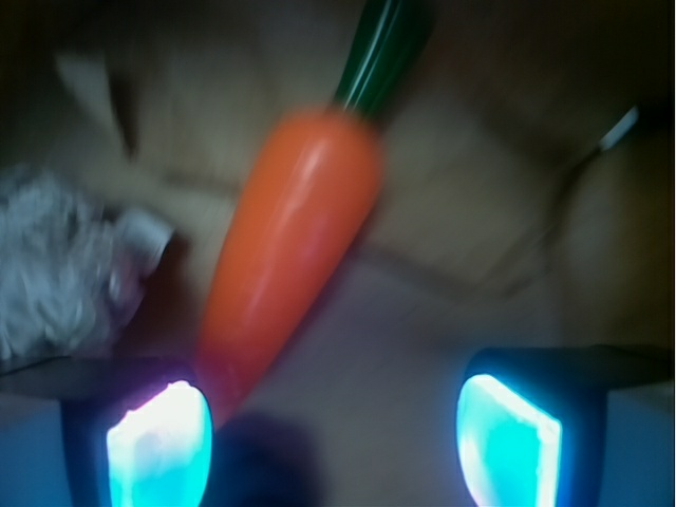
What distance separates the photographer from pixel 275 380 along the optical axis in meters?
0.102

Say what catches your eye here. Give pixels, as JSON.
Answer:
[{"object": "crumpled whitish wad", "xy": [57, 263]}, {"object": "glossy orange carrot", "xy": [295, 247]}]

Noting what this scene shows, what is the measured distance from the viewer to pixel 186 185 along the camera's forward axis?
0.100 metres

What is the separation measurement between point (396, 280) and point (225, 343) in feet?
0.177

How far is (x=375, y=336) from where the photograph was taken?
0.349 feet

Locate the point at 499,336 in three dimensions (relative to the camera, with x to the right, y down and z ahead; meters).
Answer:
(0.057, 0.025, 0.109)

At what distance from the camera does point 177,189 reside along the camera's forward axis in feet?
0.329

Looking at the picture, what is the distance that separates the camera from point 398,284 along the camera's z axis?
0.354 ft

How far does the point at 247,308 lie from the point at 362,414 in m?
0.051

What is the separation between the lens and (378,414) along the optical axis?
105 mm

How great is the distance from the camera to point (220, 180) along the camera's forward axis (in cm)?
10.2

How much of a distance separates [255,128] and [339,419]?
0.298 ft

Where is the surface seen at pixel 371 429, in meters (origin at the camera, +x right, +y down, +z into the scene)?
(0.015, 0.052, 0.104)

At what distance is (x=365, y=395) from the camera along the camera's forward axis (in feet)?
0.344

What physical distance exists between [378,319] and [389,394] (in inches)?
0.91
